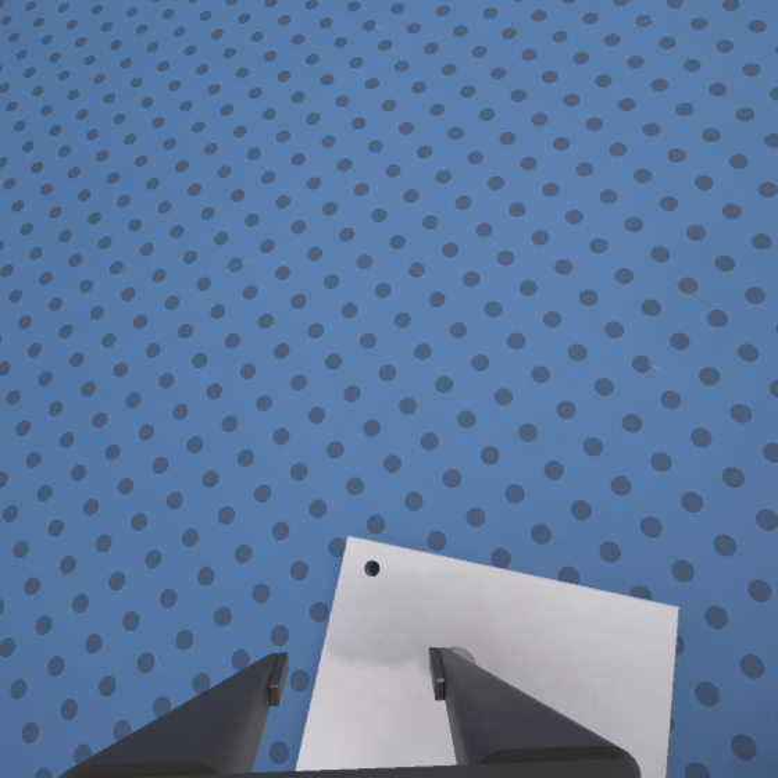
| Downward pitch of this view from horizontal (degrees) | 69 deg |
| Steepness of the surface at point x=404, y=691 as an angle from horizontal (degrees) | 0 deg |
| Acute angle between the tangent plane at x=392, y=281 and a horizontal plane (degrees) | 0 deg |
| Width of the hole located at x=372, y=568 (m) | 0.005 m |
